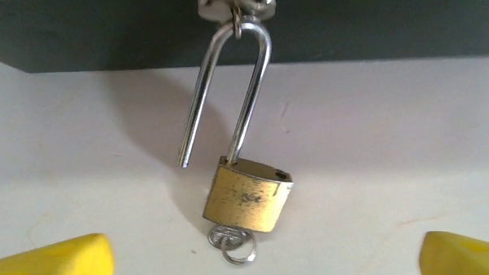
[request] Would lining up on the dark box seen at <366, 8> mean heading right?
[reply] Yes
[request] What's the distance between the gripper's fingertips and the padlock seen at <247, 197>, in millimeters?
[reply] roughly 33 mm
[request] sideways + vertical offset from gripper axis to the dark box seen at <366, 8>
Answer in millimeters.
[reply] 32 mm to the right, 63 mm up
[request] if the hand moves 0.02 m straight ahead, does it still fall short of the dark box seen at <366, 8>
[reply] Yes
